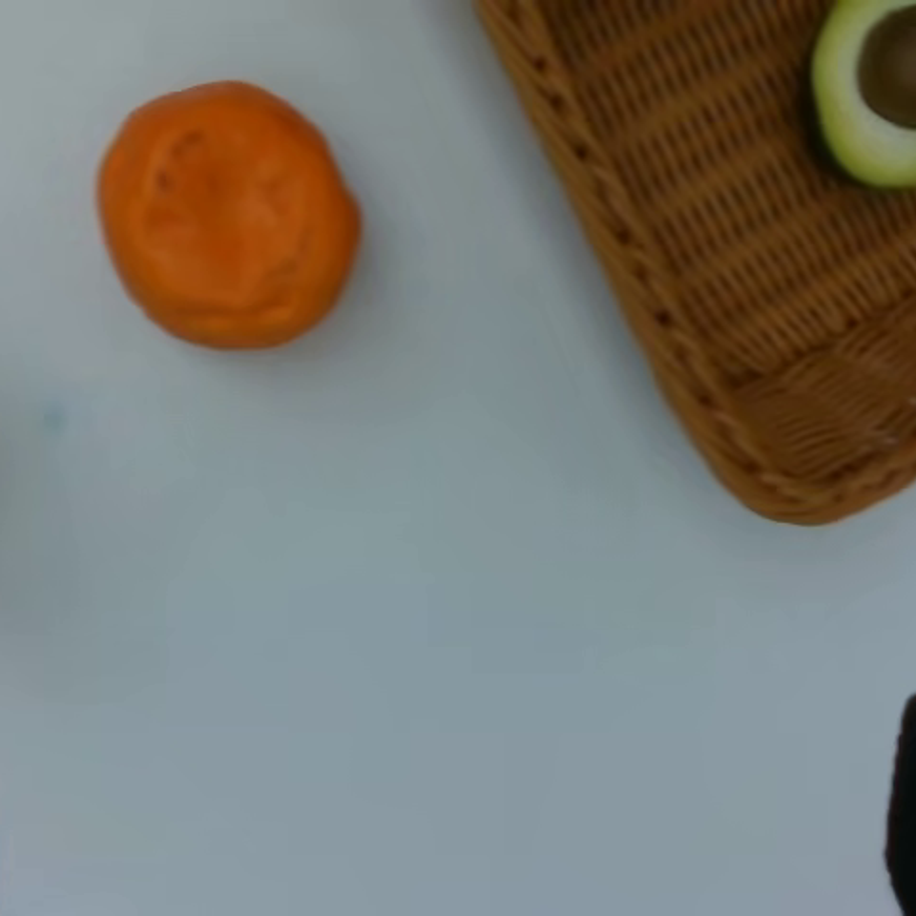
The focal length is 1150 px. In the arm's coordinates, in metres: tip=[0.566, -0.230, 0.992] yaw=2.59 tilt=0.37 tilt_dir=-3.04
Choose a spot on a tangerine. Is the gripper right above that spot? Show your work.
Tangerine: pixel (229, 212)
Where the gripper would land: (184, 441)
Error right in the picture ≈ 0.009 m
Error up in the picture ≈ 0.065 m
Picture right, in the arm's axes = (cos(yaw), sin(yaw)) = (cos(2.59), sin(2.59)) = (-0.852, 0.524)
Picture up, in the arm's axes = (-sin(yaw), cos(yaw)) = (-0.524, -0.852)
Move = error right * picture right + error up * picture up = 0.009 * (-0.852, 0.524) + 0.065 * (-0.524, -0.852) = (-0.042, -0.051) m
Target = tip + move = (0.566, -0.230) + (-0.042, -0.051) = (0.524, -0.281) m
Length of the move = sqrt((-0.042)^2 + (-0.051)^2) = 0.066 m
Lined up (within 0.02 m)? 0.066 >= 0.02, so no
